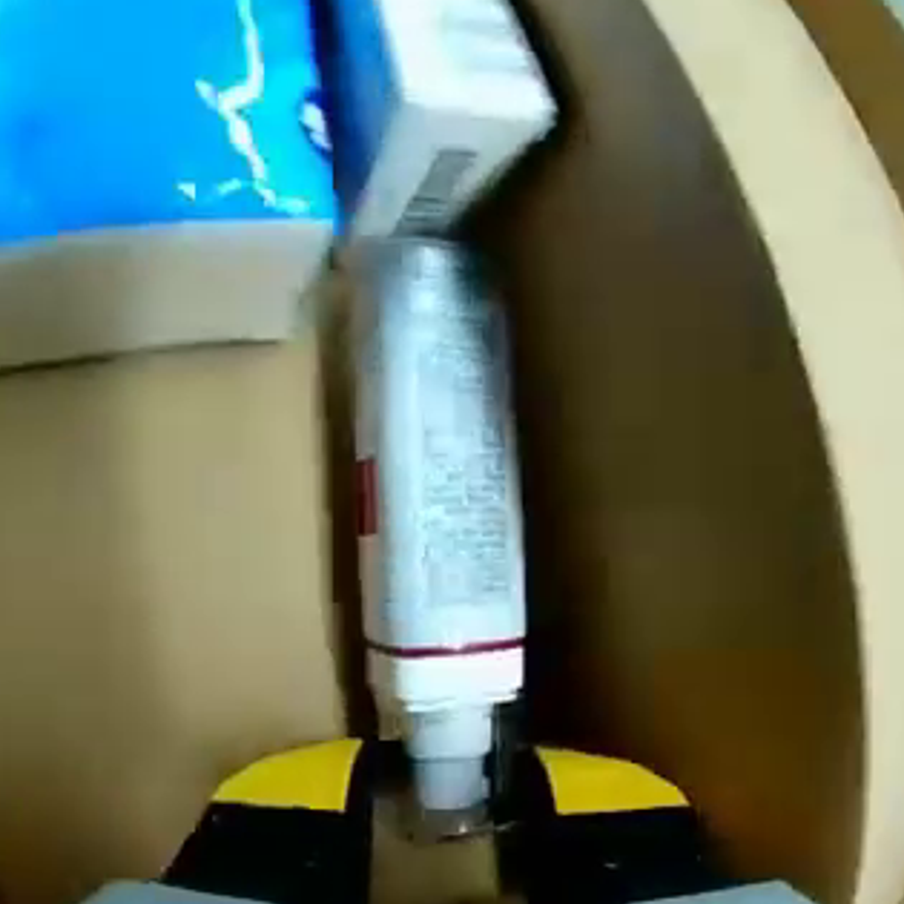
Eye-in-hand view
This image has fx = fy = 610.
### Set the gripper width for the small bottle at 431,394: how wide is it in inches?
Roughly 1.2 inches

### whats closer to the camera the small bottle at 431,394 or the white carton at 440,84
The white carton

### Camera distance of the blue tissue pack at 81,150 in inches?
Roughly 2.7 inches

